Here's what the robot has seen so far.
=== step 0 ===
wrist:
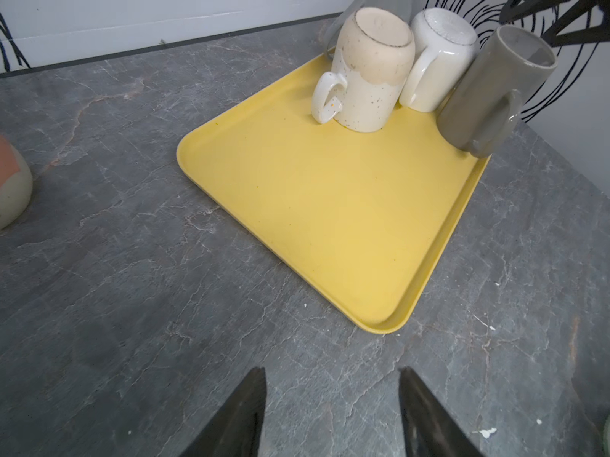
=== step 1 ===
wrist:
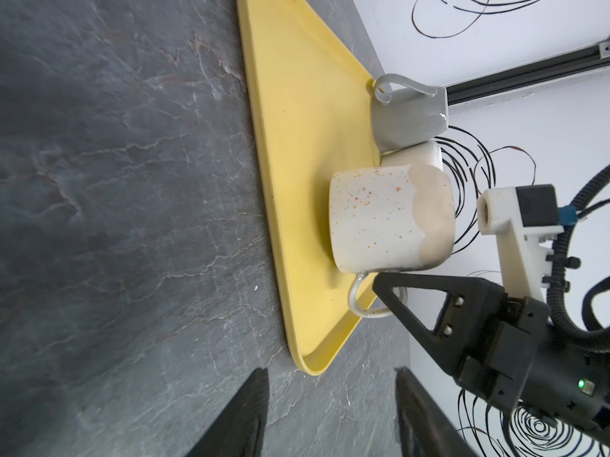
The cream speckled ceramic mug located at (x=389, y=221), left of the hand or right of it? right
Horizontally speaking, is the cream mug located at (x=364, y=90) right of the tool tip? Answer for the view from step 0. yes
